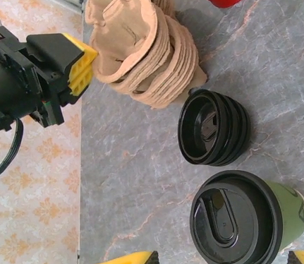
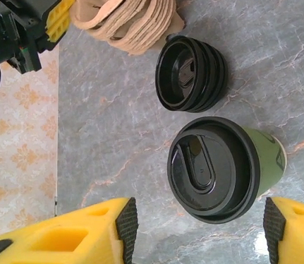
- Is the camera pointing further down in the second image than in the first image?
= yes
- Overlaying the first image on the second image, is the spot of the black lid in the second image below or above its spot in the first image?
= above
